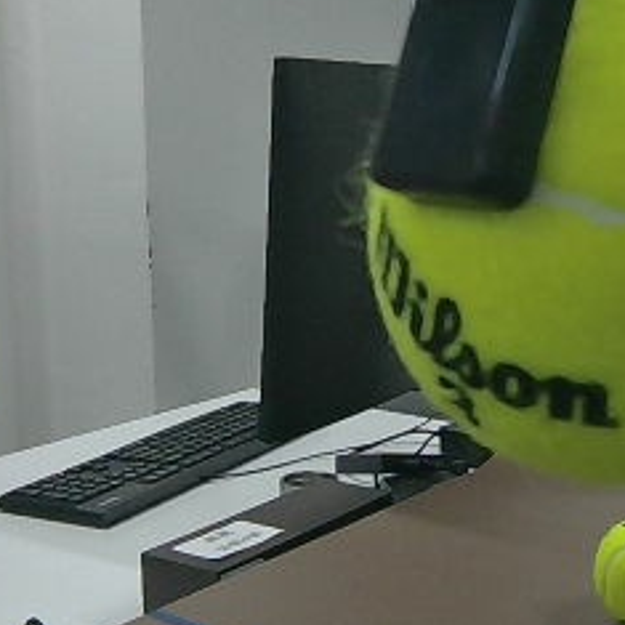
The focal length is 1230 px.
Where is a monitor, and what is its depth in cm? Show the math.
Location: (331, 363)
Opposite edges: (334, 421), (349, 62)
Apparent size = √((349 - 334)² + (421 - 62)²) = 359 px
Physical size ≈ 31.5 cm
Depth = focal length × physical size / apparent size = 1230 × 31.5 / 359 = 107.9 cm
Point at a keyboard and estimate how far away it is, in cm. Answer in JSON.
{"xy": [128, 480], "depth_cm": 128.5}
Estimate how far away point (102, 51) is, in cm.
225.2
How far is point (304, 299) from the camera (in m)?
1.028
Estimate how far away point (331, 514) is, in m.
1.026
